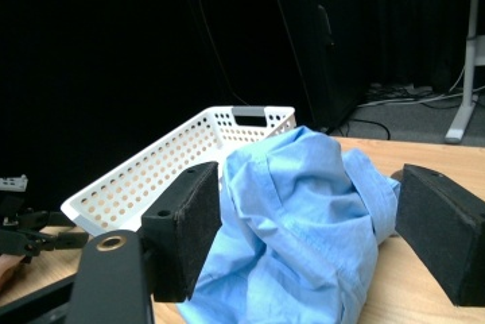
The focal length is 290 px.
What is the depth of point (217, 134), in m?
0.571
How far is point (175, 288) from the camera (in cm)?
7.1
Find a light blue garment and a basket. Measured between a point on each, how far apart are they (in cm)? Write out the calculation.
Light blue garment: pixel (309, 199), depth ~ 24.2 cm
Basket: pixel (105, 208), depth ~ 43.0 cm
Difference across the image ~ 28.6 cm
Depth difference = 43.0 - 24.2 = 18.8 cm
Total distance = sqrt(difference across the image**2 + depth difference**2) = sqrt(28.6**2 + 18.8**2) = 34.2 cm
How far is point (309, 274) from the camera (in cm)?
18.4
